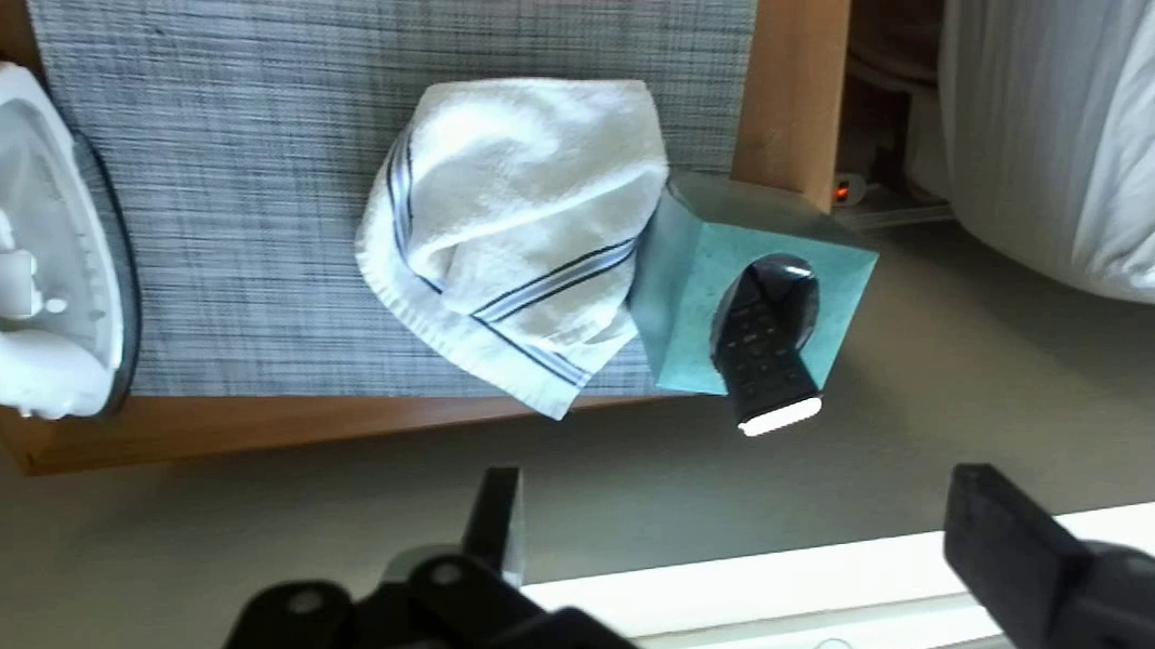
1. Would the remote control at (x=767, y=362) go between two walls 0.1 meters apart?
Yep
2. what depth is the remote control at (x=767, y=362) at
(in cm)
The camera is 48.0 centimeters from the remote control at (x=767, y=362).
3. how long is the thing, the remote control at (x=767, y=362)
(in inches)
Around 3.4 inches long.
